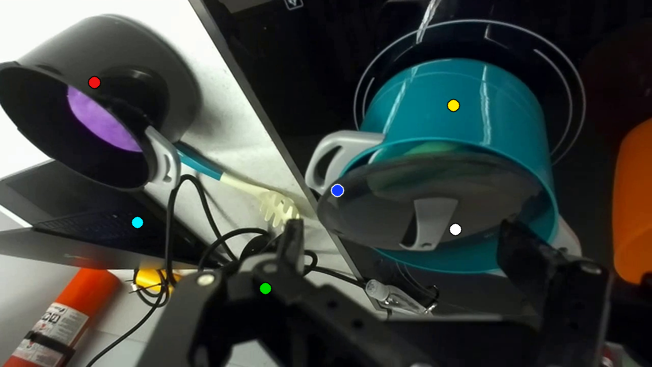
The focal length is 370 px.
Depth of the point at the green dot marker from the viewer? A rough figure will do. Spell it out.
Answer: Four inches
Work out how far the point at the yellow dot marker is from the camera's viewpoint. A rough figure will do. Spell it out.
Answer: Seven inches
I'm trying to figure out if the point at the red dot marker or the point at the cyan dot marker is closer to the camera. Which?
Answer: The point at the red dot marker
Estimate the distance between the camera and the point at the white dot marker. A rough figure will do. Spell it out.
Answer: Seven inches
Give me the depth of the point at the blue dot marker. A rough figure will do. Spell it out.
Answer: Seven inches
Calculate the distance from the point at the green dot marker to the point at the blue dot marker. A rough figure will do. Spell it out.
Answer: Three inches
